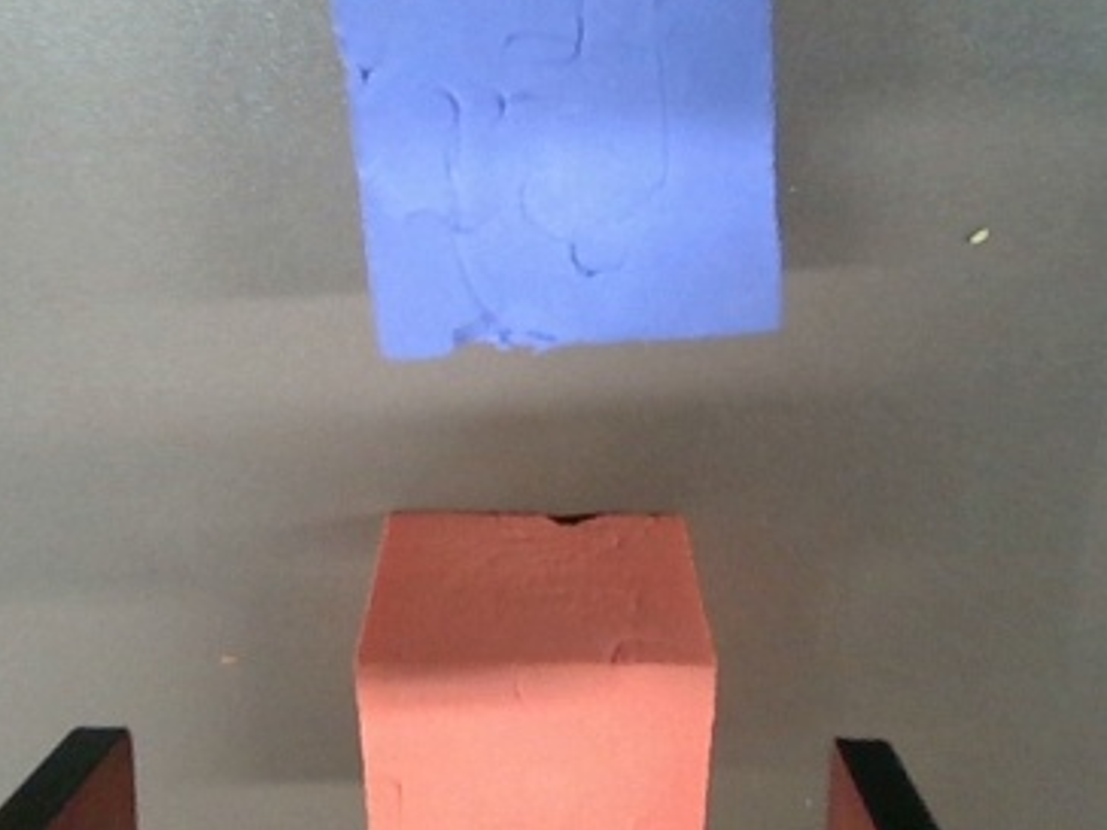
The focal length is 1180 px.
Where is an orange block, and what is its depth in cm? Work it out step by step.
Location: (533, 743)
Endpoints: (360, 732), (713, 732)
Size in the image = 713 - 360 = 353 px
True size ≈ 6.0 cm
Depth = focal length × true size / size in the image = 1180 × 6.0 / 353 = 20.1 cm
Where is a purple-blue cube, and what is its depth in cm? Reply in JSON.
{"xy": [564, 141], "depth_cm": 17.0}
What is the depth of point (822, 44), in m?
0.222
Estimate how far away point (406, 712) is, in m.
0.199
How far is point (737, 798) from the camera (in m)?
0.275
